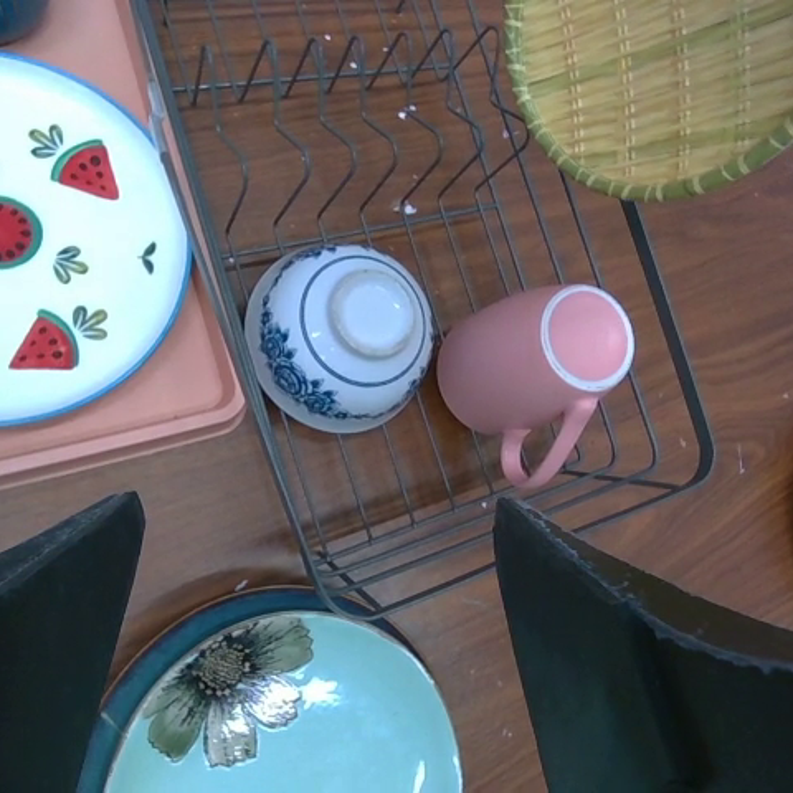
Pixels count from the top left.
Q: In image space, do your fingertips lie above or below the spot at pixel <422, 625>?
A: above
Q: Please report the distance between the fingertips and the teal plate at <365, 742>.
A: 28.5 cm
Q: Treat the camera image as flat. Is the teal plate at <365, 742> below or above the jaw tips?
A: below
